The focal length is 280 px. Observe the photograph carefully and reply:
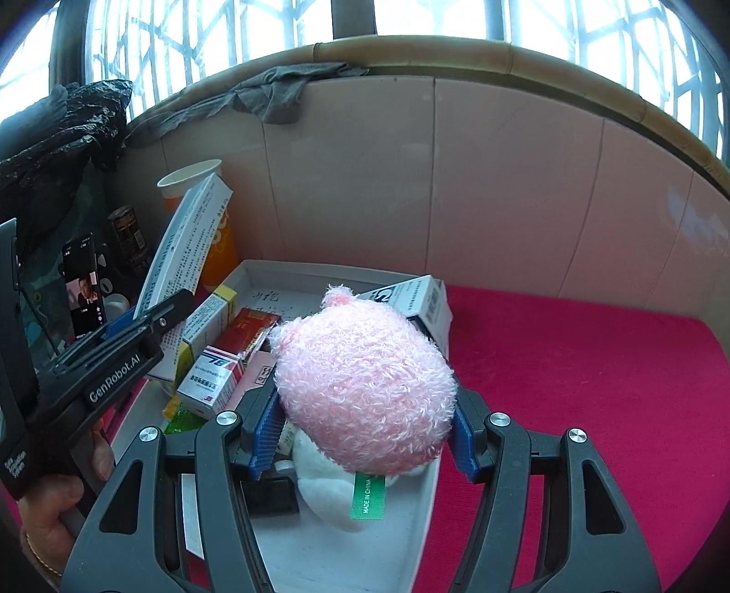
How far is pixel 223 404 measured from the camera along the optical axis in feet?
0.56

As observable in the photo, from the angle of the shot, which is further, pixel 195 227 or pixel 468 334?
pixel 468 334

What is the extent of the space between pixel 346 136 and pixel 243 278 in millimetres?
213

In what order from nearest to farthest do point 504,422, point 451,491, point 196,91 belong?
point 504,422 < point 451,491 < point 196,91

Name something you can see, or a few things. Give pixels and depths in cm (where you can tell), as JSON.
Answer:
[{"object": "red mat", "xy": [570, 388], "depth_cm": 21.8}, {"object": "white tray", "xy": [320, 548]}, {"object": "red pack", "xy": [247, 333], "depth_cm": 26.5}]

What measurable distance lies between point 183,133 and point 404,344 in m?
0.41

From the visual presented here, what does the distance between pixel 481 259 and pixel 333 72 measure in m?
0.28

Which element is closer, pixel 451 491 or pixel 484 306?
pixel 451 491

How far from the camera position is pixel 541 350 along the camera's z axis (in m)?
0.26

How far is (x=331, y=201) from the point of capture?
323 millimetres

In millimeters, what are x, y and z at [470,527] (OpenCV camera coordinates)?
(79, 166, 143)

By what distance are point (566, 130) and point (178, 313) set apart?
38.3 cm

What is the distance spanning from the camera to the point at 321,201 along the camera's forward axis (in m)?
0.33

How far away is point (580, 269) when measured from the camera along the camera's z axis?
288 mm

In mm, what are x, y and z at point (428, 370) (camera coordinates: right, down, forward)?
(22, 23, 89)

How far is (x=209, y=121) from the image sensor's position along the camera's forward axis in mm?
275

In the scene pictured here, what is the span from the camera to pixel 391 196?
30.2cm

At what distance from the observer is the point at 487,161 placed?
0.25m
